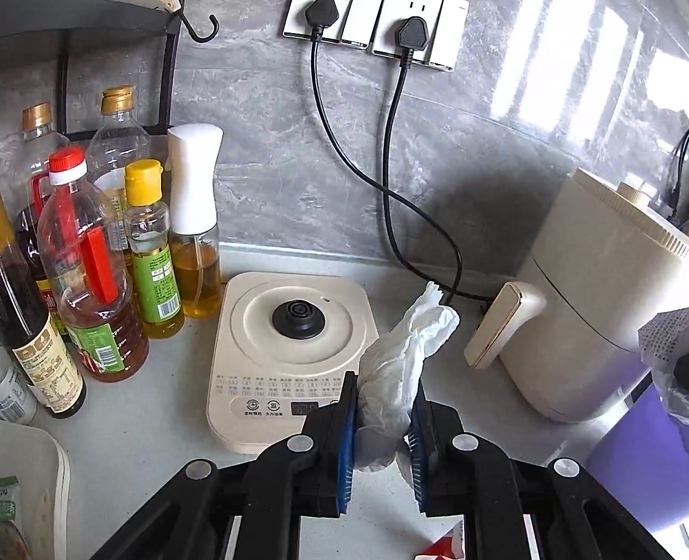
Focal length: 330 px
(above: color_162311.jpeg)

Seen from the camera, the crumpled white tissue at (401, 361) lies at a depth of 10 cm.
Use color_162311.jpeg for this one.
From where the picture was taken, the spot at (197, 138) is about 25 cm away.
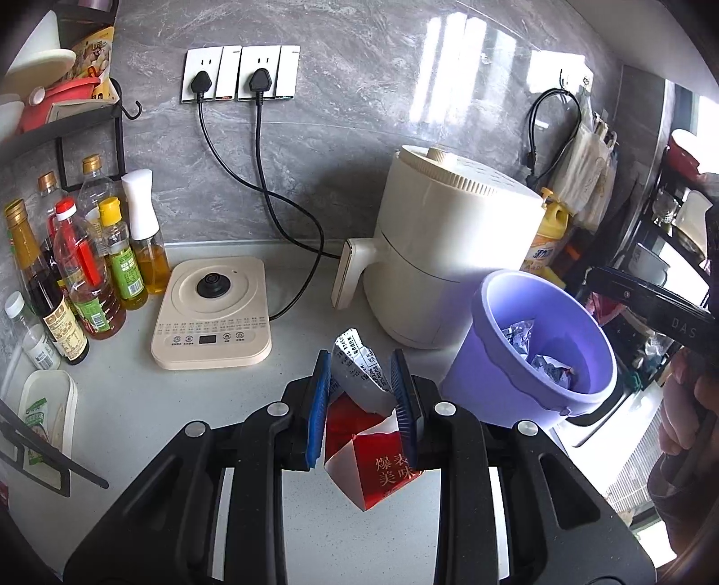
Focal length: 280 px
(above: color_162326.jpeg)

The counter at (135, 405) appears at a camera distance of 23 cm.
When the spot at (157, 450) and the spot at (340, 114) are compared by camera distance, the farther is the spot at (340, 114).
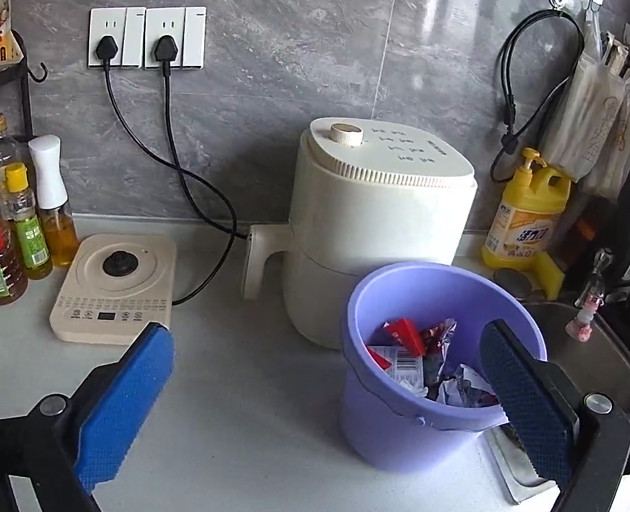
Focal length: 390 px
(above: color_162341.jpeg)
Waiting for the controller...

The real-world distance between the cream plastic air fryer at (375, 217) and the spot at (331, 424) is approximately 24 cm.
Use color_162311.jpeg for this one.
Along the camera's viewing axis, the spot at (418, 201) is 39 cm out.
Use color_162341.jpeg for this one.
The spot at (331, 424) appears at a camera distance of 41 cm.
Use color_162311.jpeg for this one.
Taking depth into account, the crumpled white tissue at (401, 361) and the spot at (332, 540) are 20 cm apart.
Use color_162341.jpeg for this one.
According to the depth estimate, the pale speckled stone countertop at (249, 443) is 38 cm from the camera.
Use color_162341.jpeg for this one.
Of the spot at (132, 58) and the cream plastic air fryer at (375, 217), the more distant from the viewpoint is the spot at (132, 58).
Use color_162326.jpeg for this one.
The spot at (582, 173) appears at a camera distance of 45 cm.
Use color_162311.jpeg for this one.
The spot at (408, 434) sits 10 cm from the camera.
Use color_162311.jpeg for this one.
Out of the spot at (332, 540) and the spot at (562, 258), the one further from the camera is the spot at (562, 258).
